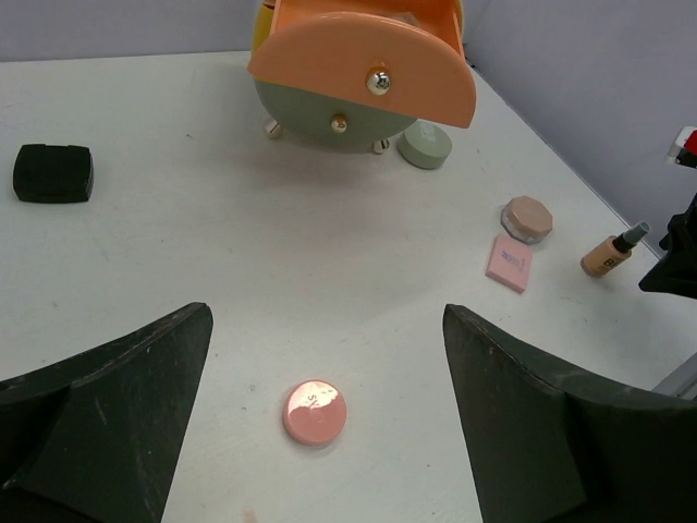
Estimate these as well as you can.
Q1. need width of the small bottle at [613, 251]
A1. approx. 3.5 cm

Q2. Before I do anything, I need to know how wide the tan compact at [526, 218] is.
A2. approx. 6.6 cm

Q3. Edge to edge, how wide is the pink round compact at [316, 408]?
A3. approx. 5.5 cm

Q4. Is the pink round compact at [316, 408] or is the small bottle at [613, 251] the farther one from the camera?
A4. the small bottle

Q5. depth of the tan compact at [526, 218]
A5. approx. 58.1 cm

